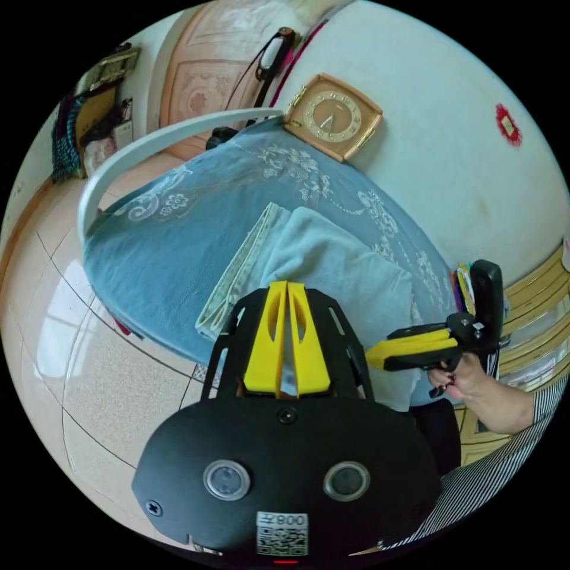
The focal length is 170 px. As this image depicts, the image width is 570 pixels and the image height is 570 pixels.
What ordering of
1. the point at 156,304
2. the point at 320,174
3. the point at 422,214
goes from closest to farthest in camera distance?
the point at 156,304, the point at 320,174, the point at 422,214

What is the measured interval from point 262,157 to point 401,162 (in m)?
1.04

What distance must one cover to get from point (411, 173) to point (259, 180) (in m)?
1.20

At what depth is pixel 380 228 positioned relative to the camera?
767 millimetres

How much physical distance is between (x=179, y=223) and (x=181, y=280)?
145 mm

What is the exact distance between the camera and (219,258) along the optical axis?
1.073ft

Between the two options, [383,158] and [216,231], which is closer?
[216,231]

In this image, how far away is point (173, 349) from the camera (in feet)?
0.89

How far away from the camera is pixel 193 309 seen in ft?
0.90

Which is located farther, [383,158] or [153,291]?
[383,158]

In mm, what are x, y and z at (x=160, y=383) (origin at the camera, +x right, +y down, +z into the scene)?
(-791, 577, 753)

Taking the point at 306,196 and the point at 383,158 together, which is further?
the point at 383,158

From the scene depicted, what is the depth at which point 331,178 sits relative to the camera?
0.74 metres

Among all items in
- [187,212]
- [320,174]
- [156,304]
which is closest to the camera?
[156,304]

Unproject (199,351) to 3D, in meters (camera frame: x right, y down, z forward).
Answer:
(-0.164, 0.113, 0.274)

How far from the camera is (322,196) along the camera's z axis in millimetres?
624

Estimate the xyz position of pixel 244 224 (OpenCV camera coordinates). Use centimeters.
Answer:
(-10.8, -16.5, 39.0)

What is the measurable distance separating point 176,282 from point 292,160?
2.429 ft

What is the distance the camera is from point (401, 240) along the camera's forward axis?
33.36 inches

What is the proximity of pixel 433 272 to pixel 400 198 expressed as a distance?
654mm

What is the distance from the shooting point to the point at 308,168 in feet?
2.24

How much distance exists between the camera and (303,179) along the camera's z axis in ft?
2.02

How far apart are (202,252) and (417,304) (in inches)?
35.28
